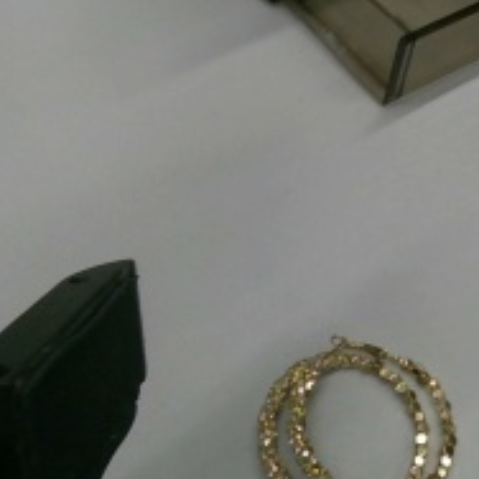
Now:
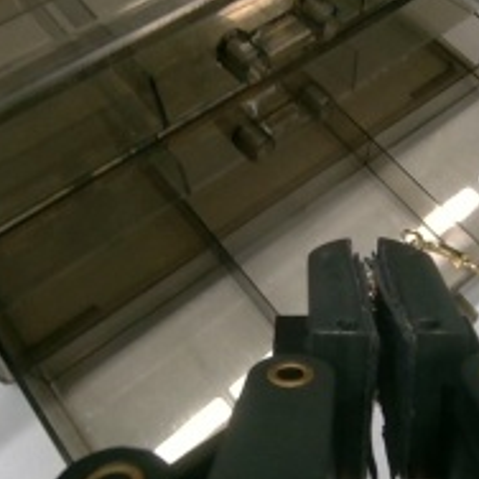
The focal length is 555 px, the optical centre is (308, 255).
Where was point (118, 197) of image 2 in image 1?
out of view
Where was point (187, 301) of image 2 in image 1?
out of view
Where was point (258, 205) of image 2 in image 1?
out of view
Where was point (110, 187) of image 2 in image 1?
out of view
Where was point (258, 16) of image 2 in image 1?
out of view
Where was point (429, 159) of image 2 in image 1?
out of view
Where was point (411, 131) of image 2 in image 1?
out of view
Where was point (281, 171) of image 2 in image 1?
out of view
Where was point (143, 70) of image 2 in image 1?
out of view
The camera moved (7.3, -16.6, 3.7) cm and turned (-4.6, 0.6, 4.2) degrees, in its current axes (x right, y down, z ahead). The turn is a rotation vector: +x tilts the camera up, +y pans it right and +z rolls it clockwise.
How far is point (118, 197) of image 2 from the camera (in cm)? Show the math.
Match in image 1: out of view, so can't triangulate
Estimated depth ~ 15.8 cm
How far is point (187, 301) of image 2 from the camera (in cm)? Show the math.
Match in image 1: out of view, so can't triangulate
Estimated depth ~ 20.2 cm
